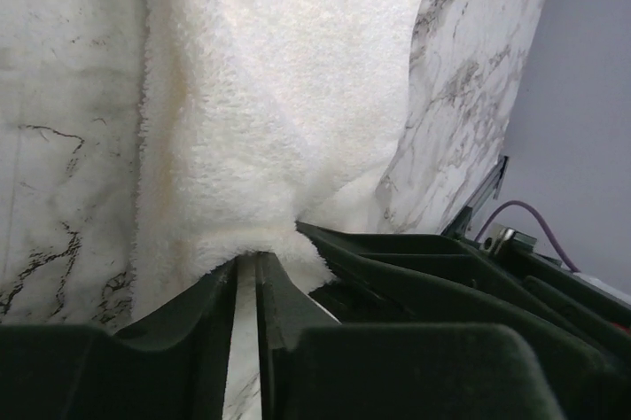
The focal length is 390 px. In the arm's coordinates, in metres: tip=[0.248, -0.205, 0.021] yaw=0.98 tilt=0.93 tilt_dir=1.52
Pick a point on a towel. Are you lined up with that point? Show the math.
Towel: pixel (277, 83)
Spot straight below the gripper: (245, 259)
Offset right in the image: about 0.012 m
Offset up in the image: about 0.065 m
Image right, in the arm's axes = (cos(yaw), sin(yaw)) = (cos(0.98), sin(0.98)) = (0.557, 0.830)
Image up, in the arm's axes = (-sin(yaw), cos(yaw)) = (-0.830, 0.557)
Move = offset right * image right + offset up * image up = 0.012 * (0.557, 0.830) + 0.065 * (-0.830, 0.557) = (-0.047, 0.046) m
Goal = tip + move = (0.248, -0.205) + (-0.047, 0.046) = (0.201, -0.159) m
Distance to move = sqrt((-0.047)^2 + 0.046^2) = 0.066 m
Lined up (within 0.02 m)? 0.066 >= 0.02, so no
